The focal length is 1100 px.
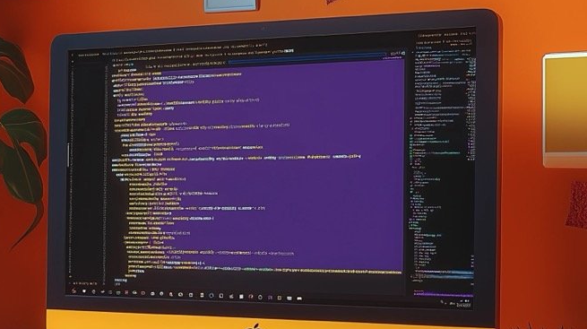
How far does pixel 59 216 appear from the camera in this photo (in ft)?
5.25

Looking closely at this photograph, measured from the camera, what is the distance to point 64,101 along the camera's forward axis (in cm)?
161

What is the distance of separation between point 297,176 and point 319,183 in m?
0.03

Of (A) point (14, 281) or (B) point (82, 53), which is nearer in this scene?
(B) point (82, 53)

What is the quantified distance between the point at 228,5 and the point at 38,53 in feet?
1.29

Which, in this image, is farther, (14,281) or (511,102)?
(14,281)

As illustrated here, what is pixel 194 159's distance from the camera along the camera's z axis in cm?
153

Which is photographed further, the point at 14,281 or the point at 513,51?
the point at 14,281

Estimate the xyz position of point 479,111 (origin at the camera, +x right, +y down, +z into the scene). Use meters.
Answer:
(0.23, -0.07, 1.38)

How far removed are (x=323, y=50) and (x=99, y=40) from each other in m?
0.35

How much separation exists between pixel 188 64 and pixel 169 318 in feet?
1.17

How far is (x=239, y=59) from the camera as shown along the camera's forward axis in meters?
1.52

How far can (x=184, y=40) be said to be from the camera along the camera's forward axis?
1548 millimetres

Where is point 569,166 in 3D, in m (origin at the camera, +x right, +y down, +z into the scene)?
(0.38, 0.00, 1.53)

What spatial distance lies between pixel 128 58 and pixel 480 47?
51cm

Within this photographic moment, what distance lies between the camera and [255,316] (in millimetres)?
1476

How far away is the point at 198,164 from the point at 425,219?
1.09 ft

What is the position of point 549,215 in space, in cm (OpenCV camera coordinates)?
(36, 7, 158)

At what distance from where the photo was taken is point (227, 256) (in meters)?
1.50

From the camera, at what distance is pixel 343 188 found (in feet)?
4.75

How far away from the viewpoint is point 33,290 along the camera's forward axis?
1.96 metres
